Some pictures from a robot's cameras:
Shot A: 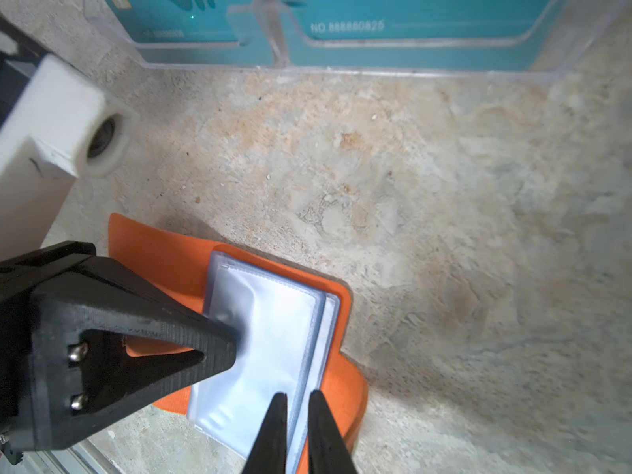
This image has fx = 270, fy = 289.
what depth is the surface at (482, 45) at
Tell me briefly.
Looks like 9.4 centimetres.

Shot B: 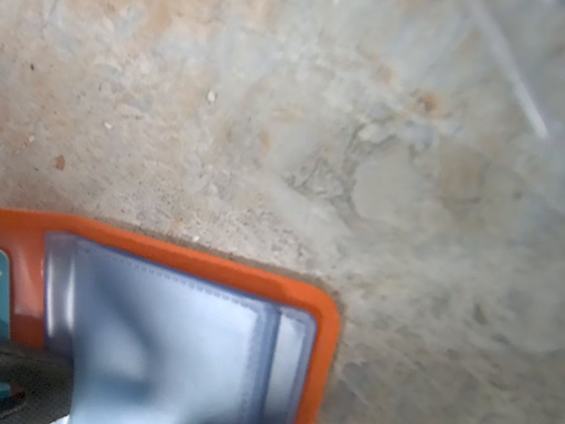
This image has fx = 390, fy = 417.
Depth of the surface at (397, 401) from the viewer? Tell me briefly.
8.2 centimetres or so.

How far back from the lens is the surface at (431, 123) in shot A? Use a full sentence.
The surface at (431, 123) in shot A sits about 10.8 centimetres away.

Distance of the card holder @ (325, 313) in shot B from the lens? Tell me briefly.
8.3 centimetres.

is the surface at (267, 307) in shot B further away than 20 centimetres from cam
no

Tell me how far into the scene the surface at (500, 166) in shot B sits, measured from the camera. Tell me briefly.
I'd say 7.5 centimetres.

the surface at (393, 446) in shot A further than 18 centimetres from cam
no

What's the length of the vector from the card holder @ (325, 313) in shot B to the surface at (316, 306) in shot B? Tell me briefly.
~0.2 centimetres

